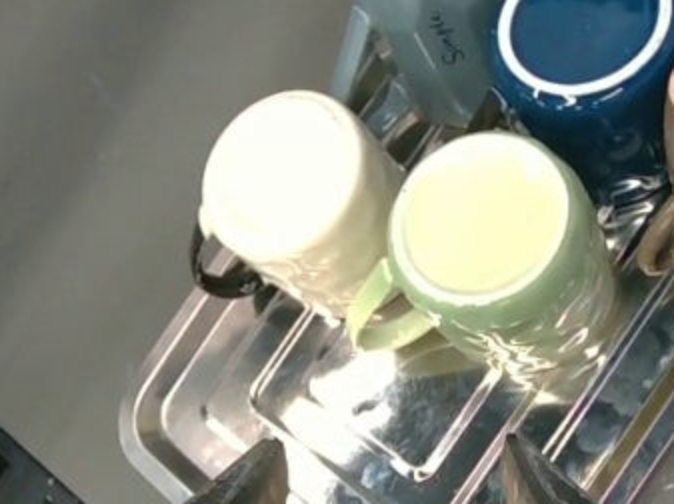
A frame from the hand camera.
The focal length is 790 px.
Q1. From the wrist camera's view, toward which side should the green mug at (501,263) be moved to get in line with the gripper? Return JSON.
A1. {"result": "left"}

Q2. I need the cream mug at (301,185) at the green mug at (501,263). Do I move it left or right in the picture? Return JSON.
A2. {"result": "right"}

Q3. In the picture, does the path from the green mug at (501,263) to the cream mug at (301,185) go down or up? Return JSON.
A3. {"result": "up"}

